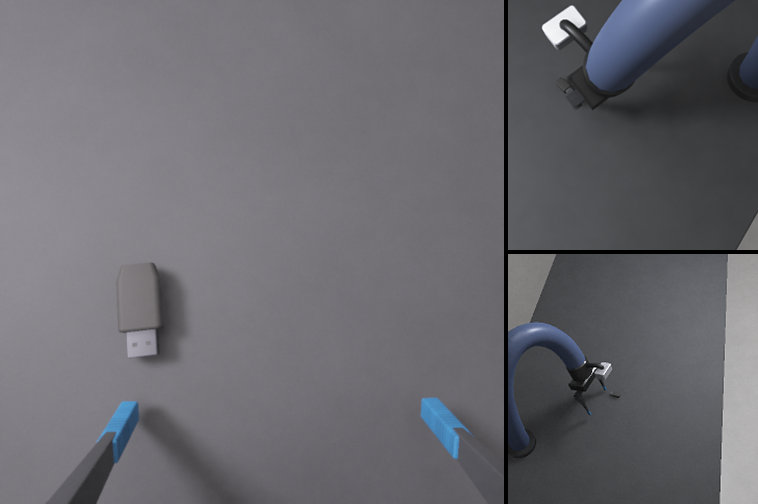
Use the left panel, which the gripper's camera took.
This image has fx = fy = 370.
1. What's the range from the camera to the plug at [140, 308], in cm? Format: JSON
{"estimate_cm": 13.4}
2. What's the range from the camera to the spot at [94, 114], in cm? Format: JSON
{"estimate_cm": 16.2}
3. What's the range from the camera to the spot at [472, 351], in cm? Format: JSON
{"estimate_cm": 15.7}
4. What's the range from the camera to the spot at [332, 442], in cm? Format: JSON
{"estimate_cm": 14.2}
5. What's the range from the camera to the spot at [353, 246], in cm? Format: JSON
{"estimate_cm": 16.2}
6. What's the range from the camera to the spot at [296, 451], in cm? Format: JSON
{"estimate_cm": 14.0}
